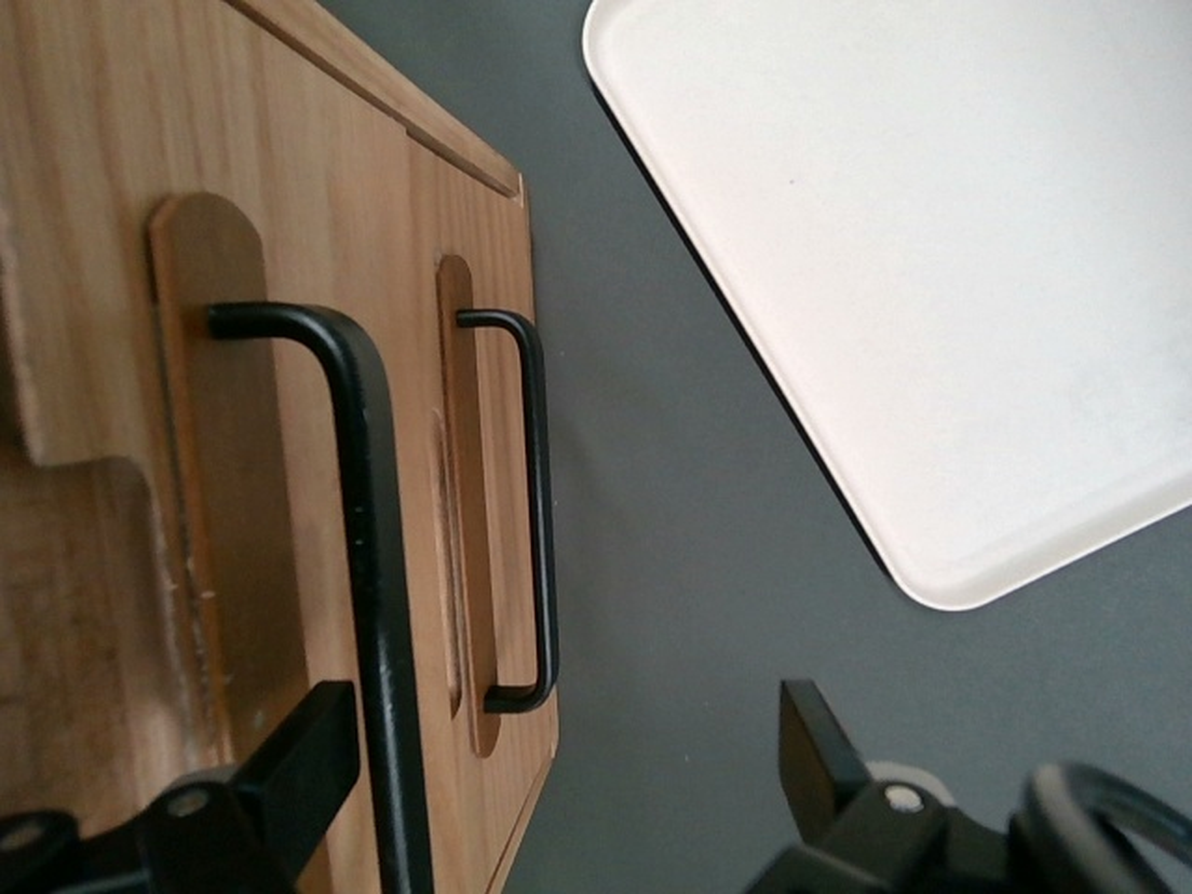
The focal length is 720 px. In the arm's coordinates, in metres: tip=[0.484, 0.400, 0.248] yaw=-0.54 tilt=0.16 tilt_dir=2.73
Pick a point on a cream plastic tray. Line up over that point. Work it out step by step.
Cream plastic tray: at (928, 196)
Going straight down, the gripper lands at: (662, 472)
Gap right in the picture ≈ 0.137 m
Gap up in the picture ≈ 0.145 m
Picture right, in the arm's axes = (cos(yaw), sin(yaw)) = (cos(-0.54), sin(-0.54)) = (0.858, -0.514)
Picture up, in the arm's axes = (-sin(yaw), cos(yaw)) = (0.514, 0.858)
Move = gap right × picture right + gap up × picture up = 0.137 × (0.858, -0.514) + 0.145 × (0.514, 0.858) = (0.192, 0.054) m
Target = tip + move = (0.484, 0.400) + (0.192, 0.054) = (0.676, 0.454) m
Distance to move = √(0.192² + 0.054²) = 0.199 m
Lined up already (within 0.02 m)? 0.199 ≥ 0.02, so no
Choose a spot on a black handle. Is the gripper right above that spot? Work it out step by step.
Black handle: at (503, 699)
Going straight down, the gripper lands at: (662, 472)
Gap right in the picture ≈ -0.056 m
Gap up in the picture ≈ -0.073 m
Picture right, in the arm's axes = (cos(yaw), sin(yaw)) = (cos(-0.54), sin(-0.54)) = (0.858, -0.514)
Picture up, in the arm's axes = (-sin(yaw), cos(yaw)) = (0.514, 0.858)
Move = gap right × picture right + gap up × picture up = -0.056 × (0.858, -0.514) + (-0.073) × (0.514, 0.858) = (-0.086, -0.034) m
Target = tip + move = (0.484, 0.400) + (-0.086, -0.034) = (0.398, 0.366) m
Distance to move = √((-0.086)² + (-0.034)²) = 0.092 m
Lined up (within 0.02 m)? 0.092 ≥ 0.02, so no
